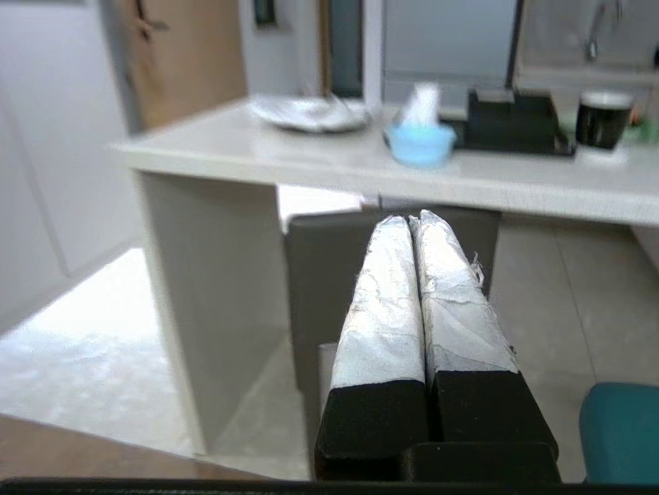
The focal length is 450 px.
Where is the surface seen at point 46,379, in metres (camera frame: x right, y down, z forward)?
(-0.942, 0.443, 1.567)

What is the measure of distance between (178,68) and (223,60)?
1.617 feet

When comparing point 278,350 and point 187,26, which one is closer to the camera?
point 278,350

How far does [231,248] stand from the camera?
125.9 centimetres

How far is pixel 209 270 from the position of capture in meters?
1.167

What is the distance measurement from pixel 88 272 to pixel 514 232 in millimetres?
2143

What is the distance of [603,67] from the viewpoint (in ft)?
7.981

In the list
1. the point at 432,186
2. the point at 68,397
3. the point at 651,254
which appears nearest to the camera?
the point at 432,186

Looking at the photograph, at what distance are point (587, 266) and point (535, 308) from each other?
473mm

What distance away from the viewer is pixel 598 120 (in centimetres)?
76.1

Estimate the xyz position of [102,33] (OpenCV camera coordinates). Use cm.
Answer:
(-100.0, -94.9, 207.6)

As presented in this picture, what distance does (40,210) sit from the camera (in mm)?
1894

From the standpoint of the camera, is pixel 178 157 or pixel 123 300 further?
pixel 123 300

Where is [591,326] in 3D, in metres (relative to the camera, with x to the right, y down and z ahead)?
(1.032, 0.313, 1.660)

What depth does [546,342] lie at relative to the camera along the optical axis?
62.99 inches

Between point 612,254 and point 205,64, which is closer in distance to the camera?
point 612,254

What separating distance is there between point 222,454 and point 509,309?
3.978ft

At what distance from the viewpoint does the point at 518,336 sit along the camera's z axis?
64.47 inches

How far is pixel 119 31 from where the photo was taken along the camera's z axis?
2.311 meters

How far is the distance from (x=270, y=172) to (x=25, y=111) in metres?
1.508

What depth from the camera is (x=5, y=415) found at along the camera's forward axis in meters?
1.439

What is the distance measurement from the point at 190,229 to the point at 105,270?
1364mm

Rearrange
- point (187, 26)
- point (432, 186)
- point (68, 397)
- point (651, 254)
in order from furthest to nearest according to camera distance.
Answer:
point (187, 26) > point (651, 254) > point (68, 397) > point (432, 186)
